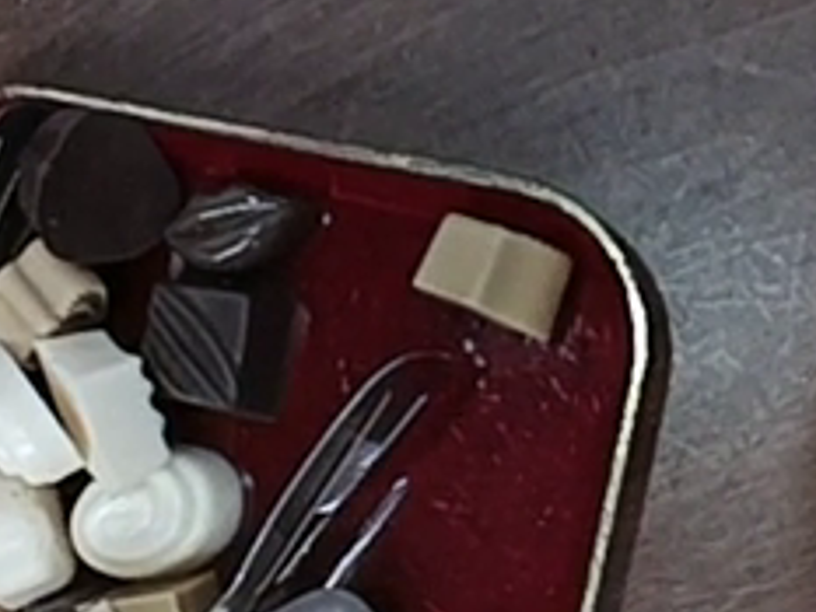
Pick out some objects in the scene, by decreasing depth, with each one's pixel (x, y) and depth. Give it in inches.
1. dark chocolate: [239, 229], 8.9 in
2. dark chocolate: [99, 190], 8.9 in
3. dark chocolate: [211, 347], 8.6 in
4. white chocolate: [187, 512], 8.5 in
5. white chocolate: [99, 389], 8.3 in

